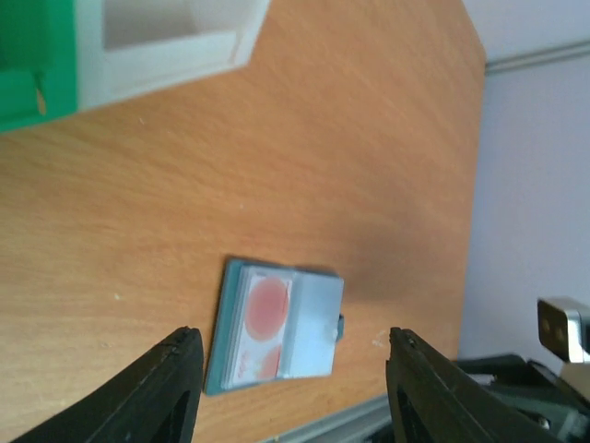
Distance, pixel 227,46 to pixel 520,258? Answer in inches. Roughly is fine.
30 in.
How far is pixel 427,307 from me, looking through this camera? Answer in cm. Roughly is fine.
61 cm.
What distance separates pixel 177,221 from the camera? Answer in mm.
250 mm.
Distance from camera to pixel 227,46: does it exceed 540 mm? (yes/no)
No.
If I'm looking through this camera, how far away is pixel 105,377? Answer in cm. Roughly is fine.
22 cm.
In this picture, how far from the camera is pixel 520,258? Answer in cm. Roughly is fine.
74 cm.
